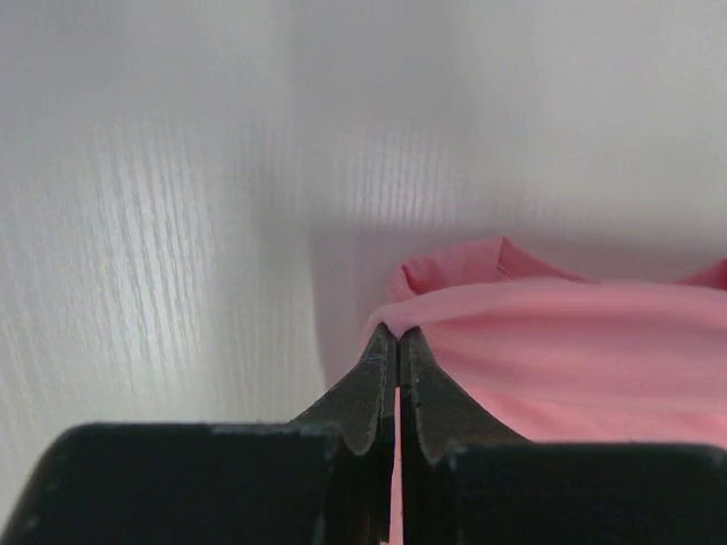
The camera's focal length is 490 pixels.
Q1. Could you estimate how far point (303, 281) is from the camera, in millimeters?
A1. I'd estimate 192 millimeters.

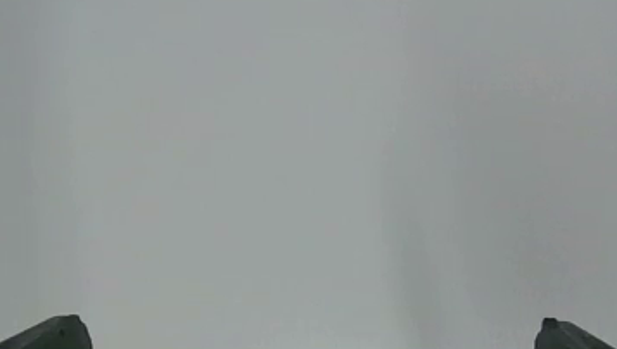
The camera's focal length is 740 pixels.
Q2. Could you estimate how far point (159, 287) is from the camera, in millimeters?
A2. I'd estimate 408 millimeters.

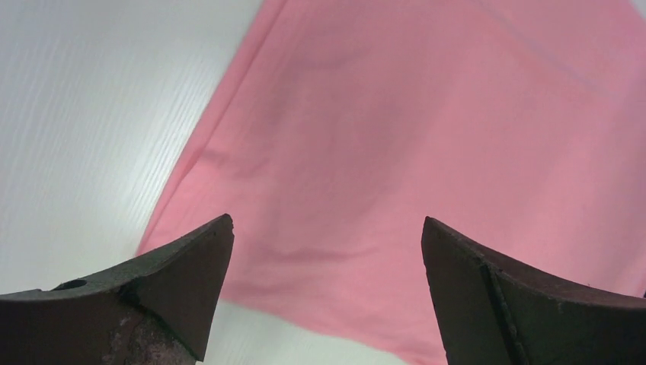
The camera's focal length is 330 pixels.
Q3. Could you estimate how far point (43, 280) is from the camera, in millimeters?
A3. I'd estimate 264 millimeters.

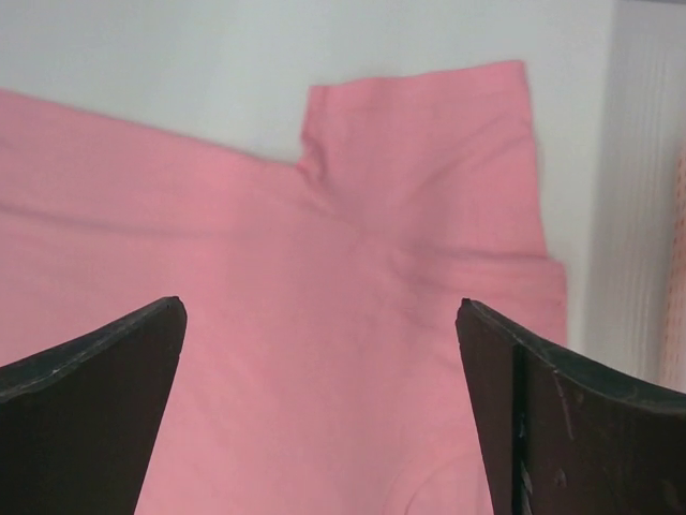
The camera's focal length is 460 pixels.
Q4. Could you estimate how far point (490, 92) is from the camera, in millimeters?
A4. I'd estimate 342 millimeters.

